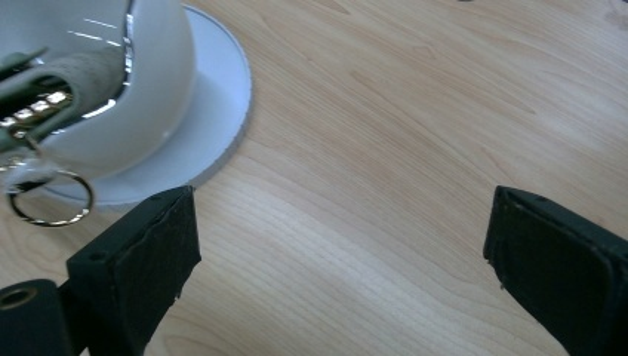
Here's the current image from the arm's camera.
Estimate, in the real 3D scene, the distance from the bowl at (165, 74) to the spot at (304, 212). About 11.5 cm
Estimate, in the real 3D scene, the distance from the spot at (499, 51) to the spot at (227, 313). About 30.1 cm
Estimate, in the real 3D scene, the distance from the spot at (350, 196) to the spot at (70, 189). About 17.4 cm
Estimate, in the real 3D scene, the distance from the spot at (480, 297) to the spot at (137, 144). About 21.8 cm
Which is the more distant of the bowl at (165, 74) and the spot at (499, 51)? The spot at (499, 51)
